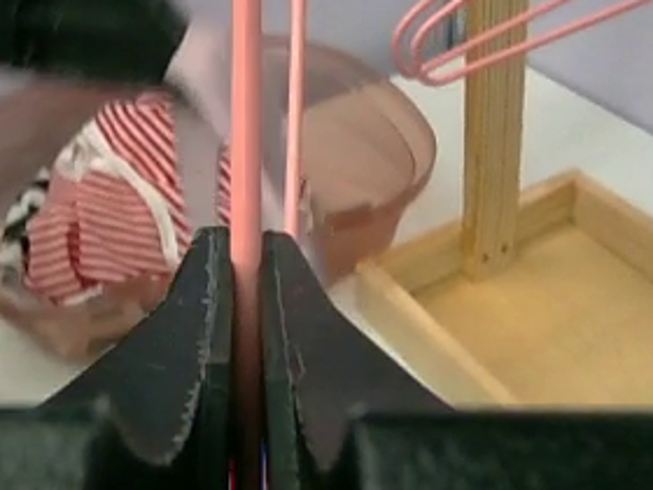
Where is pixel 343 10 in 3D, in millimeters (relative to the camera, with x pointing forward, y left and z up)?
(1049, -20, 274)

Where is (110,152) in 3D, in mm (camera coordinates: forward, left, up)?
(761, 183, 78)

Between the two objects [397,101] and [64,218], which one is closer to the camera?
[64,218]

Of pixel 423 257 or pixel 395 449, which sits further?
pixel 423 257

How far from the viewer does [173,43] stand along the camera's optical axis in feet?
1.11

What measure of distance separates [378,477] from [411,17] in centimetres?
112.1

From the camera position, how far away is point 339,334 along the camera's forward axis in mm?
102

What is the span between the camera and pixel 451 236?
0.78m

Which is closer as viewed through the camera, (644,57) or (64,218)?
(64,218)

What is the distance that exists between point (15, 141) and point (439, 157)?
42.7 centimetres

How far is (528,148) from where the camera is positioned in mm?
960

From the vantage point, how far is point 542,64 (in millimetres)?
1069

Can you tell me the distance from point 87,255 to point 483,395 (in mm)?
319

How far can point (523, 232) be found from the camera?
821mm

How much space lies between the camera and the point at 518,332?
753mm

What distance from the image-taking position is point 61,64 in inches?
13.49

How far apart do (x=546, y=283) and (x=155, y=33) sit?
532mm

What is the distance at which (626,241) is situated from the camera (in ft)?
2.63

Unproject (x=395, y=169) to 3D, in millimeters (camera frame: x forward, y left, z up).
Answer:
(839, -62, 70)

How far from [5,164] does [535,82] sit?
0.60 m

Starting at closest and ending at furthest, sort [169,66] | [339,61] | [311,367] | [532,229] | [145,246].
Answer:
[311,367], [169,66], [145,246], [532,229], [339,61]

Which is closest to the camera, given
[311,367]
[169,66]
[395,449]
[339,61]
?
[395,449]
